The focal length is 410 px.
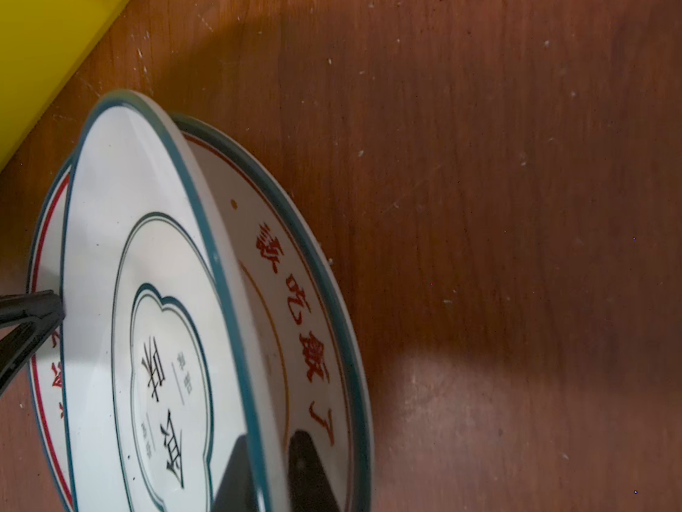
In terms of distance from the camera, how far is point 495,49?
0.145 metres

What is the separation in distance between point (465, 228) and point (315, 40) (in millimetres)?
89

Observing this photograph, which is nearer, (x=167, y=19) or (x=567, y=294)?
(x=567, y=294)

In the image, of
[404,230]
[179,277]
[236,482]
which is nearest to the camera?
[236,482]

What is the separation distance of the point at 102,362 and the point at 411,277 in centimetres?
14.2

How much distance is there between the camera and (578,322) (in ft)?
0.491

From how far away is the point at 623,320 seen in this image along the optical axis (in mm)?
146

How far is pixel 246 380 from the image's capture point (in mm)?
70

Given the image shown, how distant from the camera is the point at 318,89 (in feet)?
0.532

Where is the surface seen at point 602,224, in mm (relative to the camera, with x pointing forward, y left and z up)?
(144, -80, 10)

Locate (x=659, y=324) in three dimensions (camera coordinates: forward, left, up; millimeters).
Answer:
(144, -94, -18)

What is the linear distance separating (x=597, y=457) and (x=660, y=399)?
0.026m

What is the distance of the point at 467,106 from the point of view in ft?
0.491

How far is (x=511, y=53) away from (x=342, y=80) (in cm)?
5.8

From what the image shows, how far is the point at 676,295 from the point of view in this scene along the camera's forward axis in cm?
14.2

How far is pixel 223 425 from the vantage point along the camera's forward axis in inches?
5.27

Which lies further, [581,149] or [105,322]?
[105,322]

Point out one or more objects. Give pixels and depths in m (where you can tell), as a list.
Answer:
- red-lettered plate [300, 295]
- green-rimmed plate [155, 277]: 0.145 m
